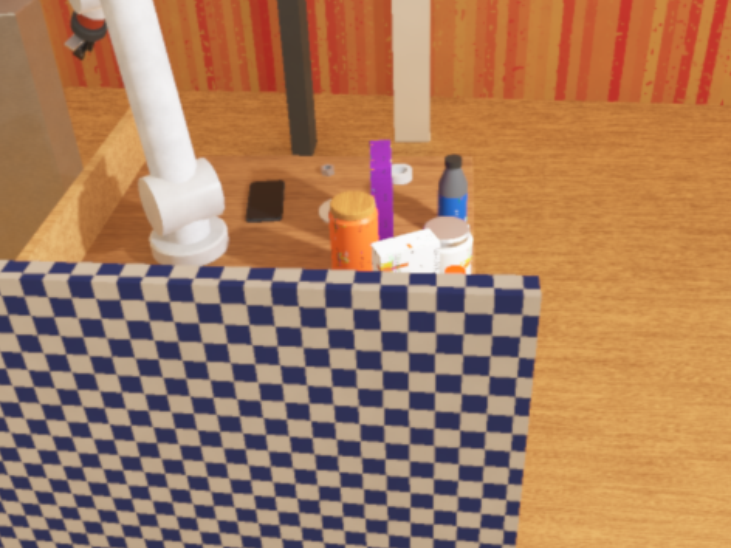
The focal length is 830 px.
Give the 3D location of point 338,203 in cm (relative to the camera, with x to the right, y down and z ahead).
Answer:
(-4.4, -11.4, 133.1)

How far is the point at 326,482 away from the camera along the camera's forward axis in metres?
0.602

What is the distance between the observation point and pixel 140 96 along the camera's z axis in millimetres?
1334

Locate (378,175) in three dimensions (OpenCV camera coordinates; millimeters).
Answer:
(21, -162, 1363)

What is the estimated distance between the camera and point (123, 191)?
1.672 meters

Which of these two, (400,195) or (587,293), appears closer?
(400,195)

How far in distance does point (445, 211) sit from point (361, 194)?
178 millimetres

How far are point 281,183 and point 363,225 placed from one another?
40.4 centimetres

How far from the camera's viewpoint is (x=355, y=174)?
1704mm

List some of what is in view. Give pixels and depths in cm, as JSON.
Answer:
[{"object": "box", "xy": [381, 186], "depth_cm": 137.6}, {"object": "jar", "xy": [352, 229], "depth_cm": 131.8}, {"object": "bottle", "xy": [453, 189], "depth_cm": 142.4}, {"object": "phone", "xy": [265, 202], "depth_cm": 161.4}]

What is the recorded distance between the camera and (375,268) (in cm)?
122.1

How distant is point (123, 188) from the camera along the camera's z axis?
65.82 inches

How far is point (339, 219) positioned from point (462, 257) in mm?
200

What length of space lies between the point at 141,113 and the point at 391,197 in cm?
43.8

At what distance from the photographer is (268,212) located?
158.1 centimetres

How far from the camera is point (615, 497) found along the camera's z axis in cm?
196.6

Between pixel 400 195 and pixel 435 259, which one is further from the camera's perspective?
pixel 400 195
